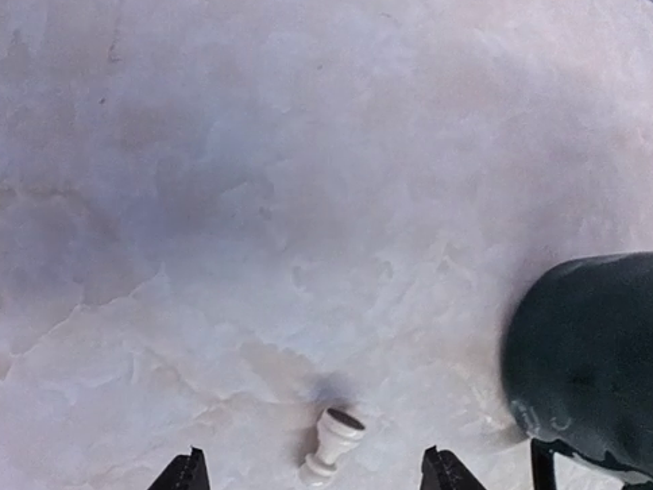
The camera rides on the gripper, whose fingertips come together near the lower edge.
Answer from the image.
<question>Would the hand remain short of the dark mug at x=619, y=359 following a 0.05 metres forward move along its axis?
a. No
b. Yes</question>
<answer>a.</answer>
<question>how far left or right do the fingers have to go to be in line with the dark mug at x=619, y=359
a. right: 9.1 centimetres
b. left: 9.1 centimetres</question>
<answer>a.</answer>
